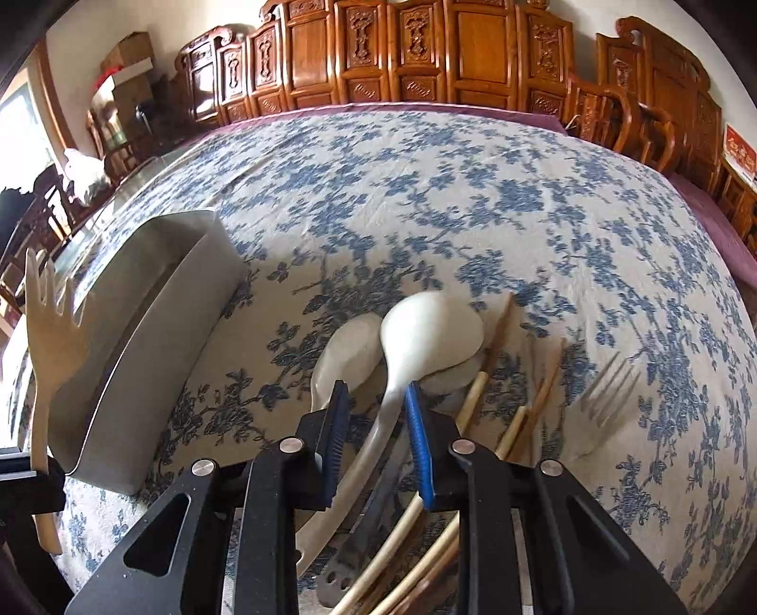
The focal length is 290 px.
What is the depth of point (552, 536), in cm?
4.2
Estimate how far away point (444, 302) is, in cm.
14.9
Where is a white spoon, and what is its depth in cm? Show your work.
Location: (353, 353)
Edges: (323, 349), (367, 378)
Apparent span = √((367 − 323)² + (378 − 349)²) = 53 px
Real span ≈ 2.8 cm
Distance = focal length × real span / apparent span = 290 × 2.8 / 53 = 15.3 cm
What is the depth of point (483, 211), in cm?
22.5
